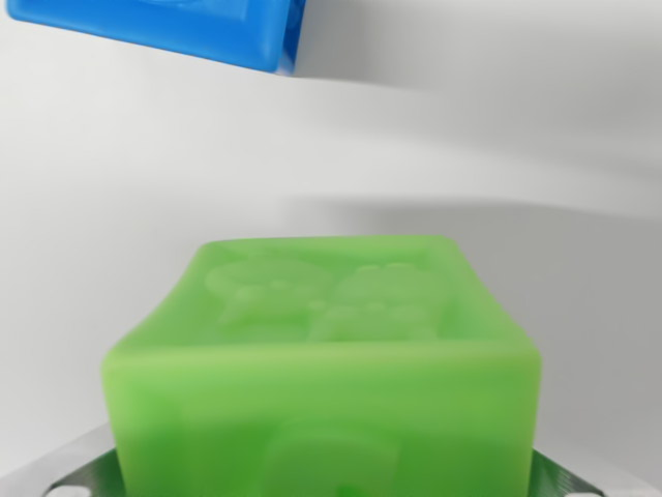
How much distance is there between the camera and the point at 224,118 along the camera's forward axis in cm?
15.7

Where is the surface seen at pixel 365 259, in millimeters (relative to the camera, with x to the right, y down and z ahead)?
(5, 2, 100)

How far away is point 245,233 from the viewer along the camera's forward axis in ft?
0.546

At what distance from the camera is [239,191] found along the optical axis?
0.163 m

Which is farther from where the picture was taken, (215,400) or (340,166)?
(340,166)

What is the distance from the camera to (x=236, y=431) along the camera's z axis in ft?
0.239

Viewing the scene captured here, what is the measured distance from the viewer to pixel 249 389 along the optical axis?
0.230 ft

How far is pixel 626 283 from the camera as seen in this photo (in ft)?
0.563

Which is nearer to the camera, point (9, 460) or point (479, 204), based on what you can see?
point (479, 204)

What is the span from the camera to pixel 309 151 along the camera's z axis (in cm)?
15.9

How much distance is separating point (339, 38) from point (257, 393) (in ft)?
0.372

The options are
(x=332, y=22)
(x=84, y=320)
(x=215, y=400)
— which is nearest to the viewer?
(x=215, y=400)

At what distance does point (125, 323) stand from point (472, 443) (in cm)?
13.5

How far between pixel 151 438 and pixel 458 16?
0.133m

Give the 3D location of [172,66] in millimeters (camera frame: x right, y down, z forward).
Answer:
(-48, -53, 153)

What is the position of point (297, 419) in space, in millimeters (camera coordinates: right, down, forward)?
(-6, 23, 72)

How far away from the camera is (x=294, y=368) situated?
6.9 cm

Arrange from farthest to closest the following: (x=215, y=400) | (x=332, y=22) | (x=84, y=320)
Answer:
(x=84, y=320) > (x=332, y=22) > (x=215, y=400)

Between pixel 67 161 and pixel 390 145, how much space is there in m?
0.098

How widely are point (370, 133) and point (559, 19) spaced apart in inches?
2.40

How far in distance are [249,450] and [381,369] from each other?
0.074ft

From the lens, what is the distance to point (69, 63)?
0.152 meters
